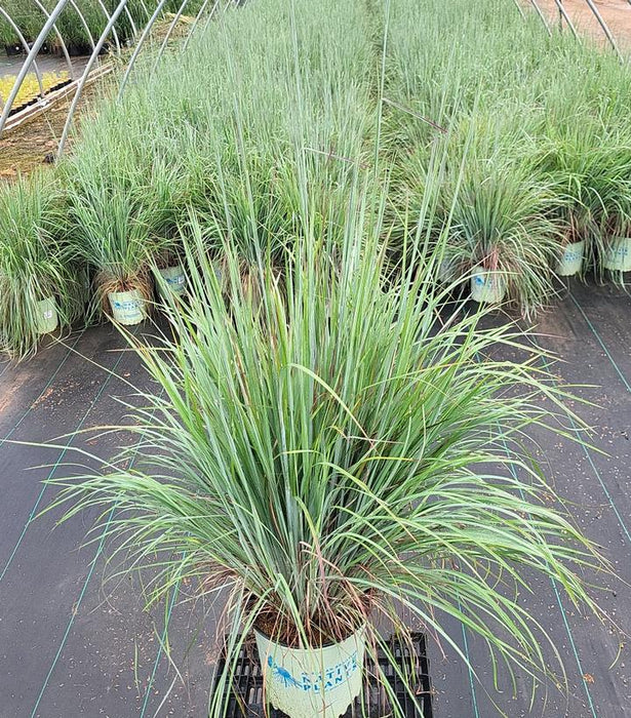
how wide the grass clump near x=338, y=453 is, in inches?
about 39.1in
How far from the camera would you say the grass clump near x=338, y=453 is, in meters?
about 1.862m
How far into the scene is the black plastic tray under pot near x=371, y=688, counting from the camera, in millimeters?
about 2041mm
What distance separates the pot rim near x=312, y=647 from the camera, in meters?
about 1.845m
